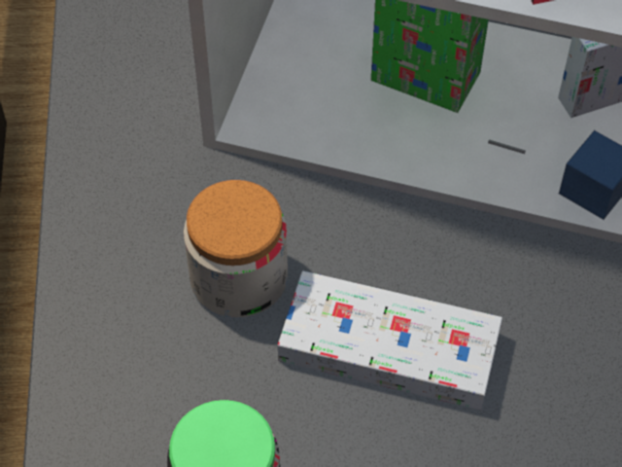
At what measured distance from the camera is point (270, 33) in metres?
1.365

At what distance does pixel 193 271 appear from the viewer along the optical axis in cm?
116.3

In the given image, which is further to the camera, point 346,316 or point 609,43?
point 346,316

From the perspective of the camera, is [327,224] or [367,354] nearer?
[367,354]

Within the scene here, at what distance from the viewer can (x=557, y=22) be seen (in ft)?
3.409

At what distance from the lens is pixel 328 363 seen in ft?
3.771

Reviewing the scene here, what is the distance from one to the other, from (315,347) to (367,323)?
0.050 m

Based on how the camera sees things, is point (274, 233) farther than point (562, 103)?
No

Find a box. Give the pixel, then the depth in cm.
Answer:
[390, 340], 115.0 cm

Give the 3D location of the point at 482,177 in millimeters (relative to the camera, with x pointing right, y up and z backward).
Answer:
(159, 52, -1265)

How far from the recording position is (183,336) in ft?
3.888

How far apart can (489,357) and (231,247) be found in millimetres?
234

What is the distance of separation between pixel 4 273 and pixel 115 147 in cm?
87.4

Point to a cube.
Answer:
(594,175)

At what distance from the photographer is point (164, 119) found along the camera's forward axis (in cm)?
132.0

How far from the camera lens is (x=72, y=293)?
3.968ft

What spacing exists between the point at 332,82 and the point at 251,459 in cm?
47.9

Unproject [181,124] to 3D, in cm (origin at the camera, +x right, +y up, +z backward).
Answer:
(-12.5, 10.5, -131.7)

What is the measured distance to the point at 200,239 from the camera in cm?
112.5
